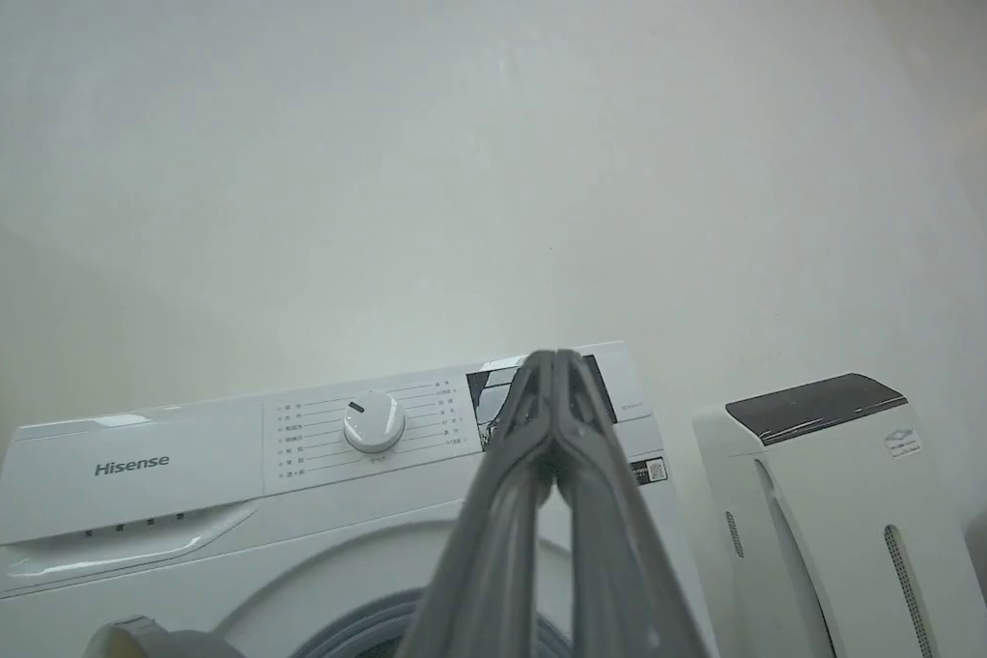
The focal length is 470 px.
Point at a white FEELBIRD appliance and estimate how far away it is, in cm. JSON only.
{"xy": [837, 521], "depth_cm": 74.0}
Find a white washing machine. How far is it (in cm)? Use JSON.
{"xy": [142, 501], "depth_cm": 37.7}
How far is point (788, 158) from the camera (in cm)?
130.9
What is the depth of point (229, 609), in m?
0.371
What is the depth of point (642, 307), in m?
1.136
